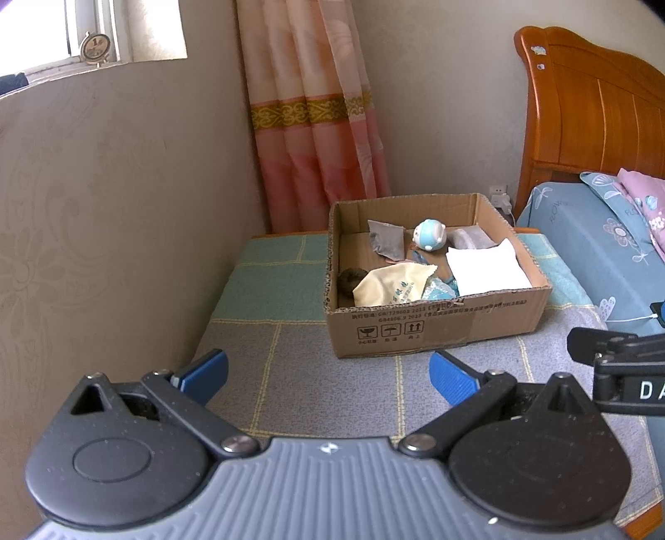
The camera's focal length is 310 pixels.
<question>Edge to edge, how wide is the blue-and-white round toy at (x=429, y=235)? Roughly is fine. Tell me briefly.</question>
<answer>Around 5 cm across.</answer>
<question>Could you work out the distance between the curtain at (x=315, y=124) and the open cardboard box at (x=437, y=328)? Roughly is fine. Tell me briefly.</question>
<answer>I'd say 58 cm.</answer>
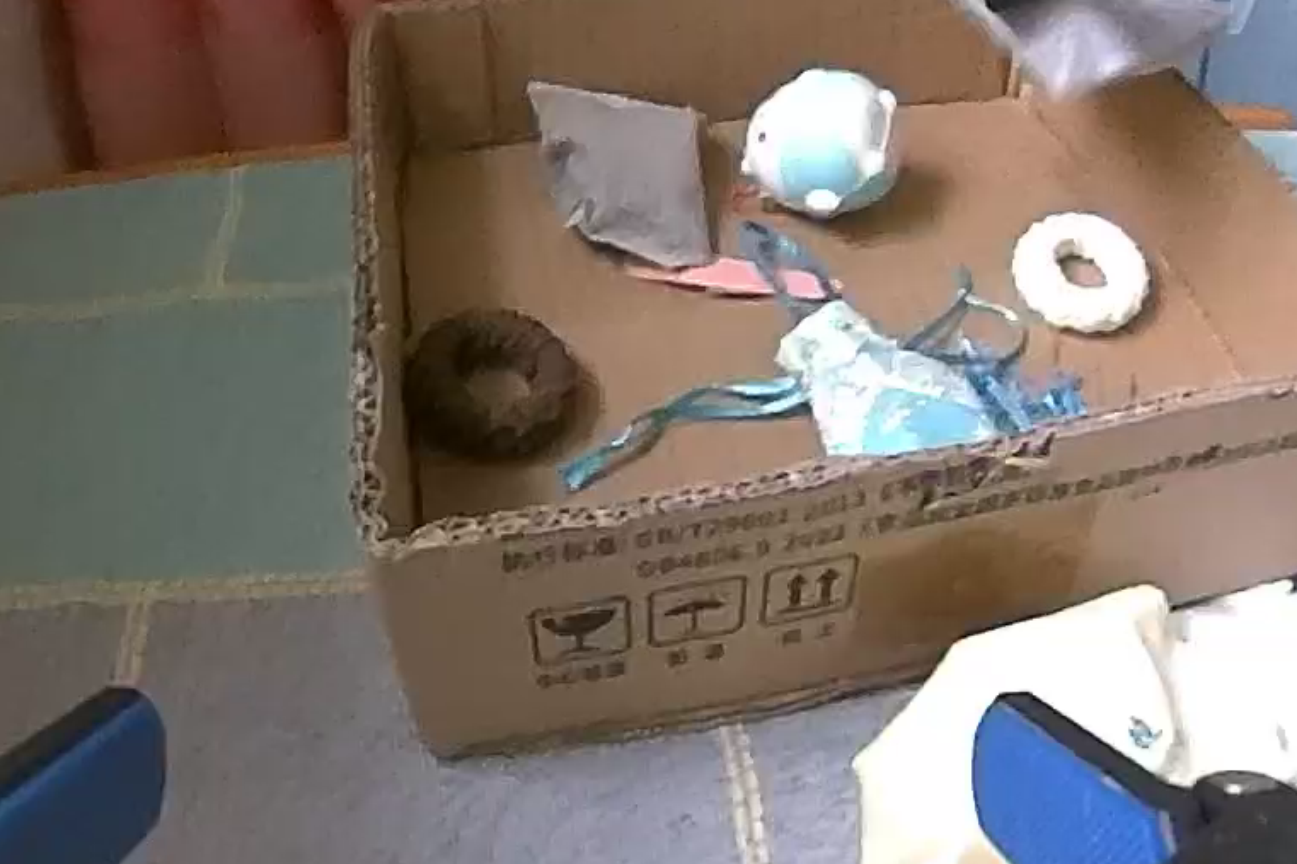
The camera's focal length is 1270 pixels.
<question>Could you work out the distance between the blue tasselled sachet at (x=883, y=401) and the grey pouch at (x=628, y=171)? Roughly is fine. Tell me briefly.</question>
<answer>I'd say 13 cm.</answer>
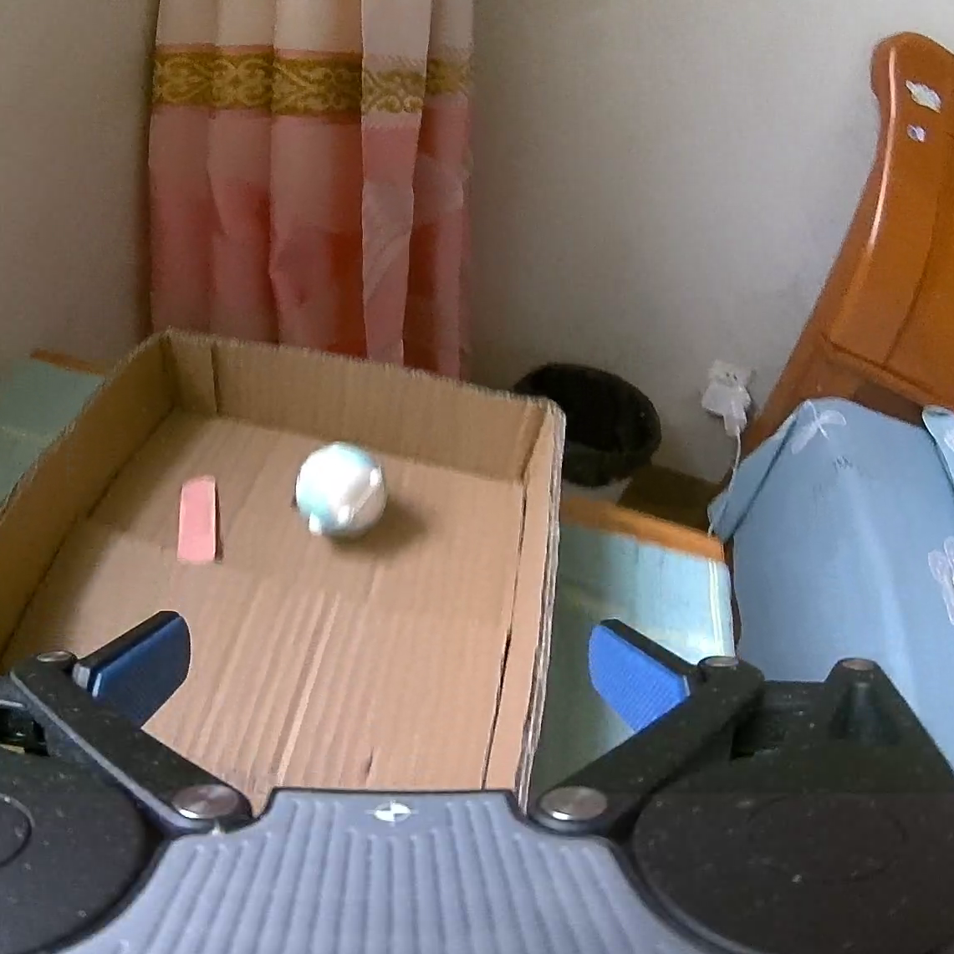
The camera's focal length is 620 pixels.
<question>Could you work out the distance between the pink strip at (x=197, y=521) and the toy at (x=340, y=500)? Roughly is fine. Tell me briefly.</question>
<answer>I'd say 9 cm.</answer>
